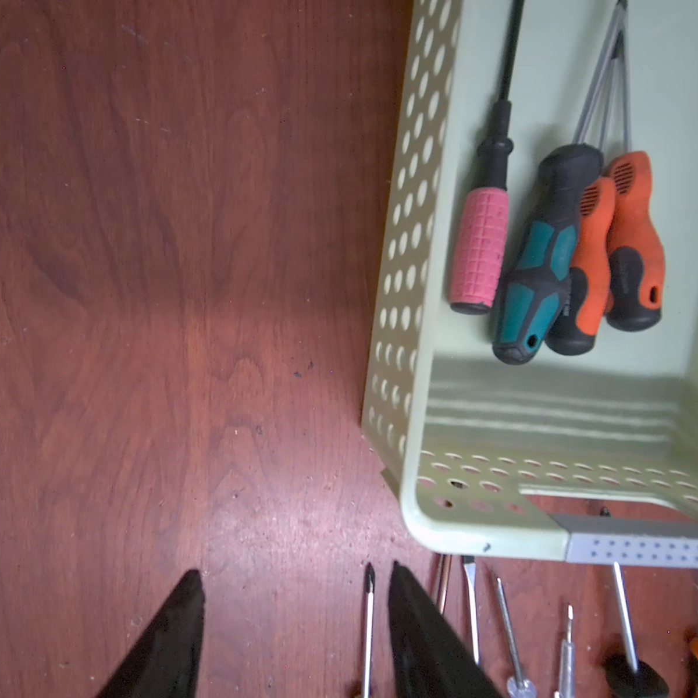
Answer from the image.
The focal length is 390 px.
Sorting detections by x descending, would the pink handle come before or after an object sitting exactly at the image centre? -> Before.
For the pink handle to come early in a sideways sweep across the picture, which side should the sweep start on, right or left? -> Right.
